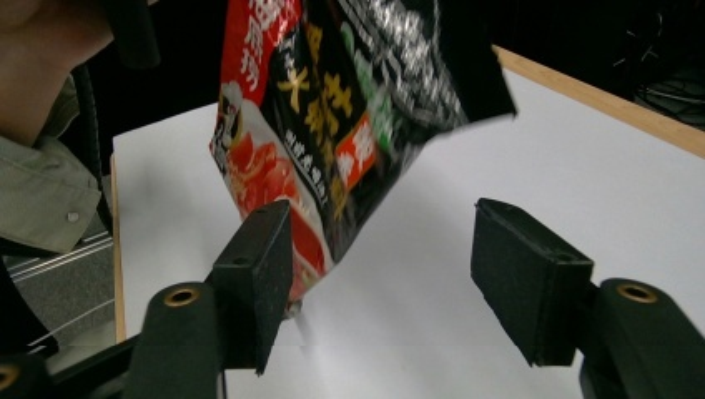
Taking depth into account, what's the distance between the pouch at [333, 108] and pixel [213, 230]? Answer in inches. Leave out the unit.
9.4
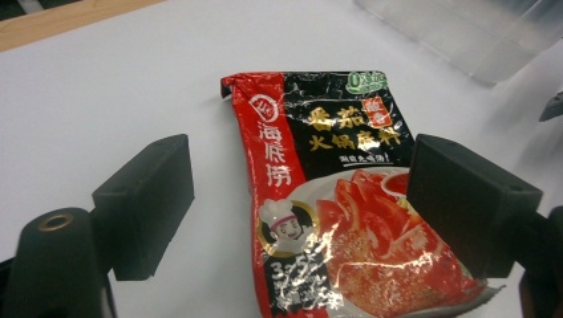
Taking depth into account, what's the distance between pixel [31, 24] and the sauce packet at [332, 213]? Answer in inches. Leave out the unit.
13.0
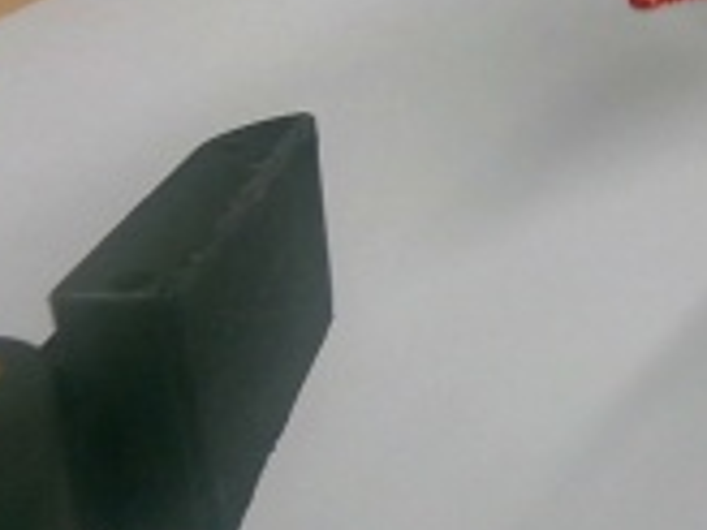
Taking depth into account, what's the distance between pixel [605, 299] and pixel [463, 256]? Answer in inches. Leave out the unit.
2.0
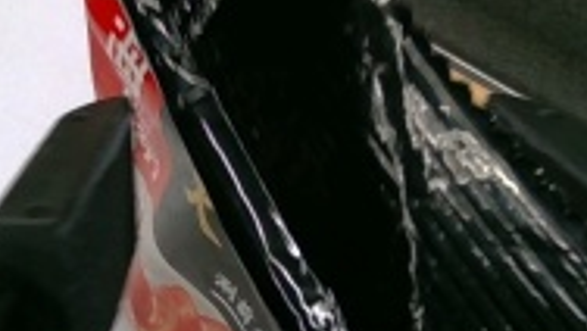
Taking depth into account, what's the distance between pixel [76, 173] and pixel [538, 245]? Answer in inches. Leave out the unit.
2.1
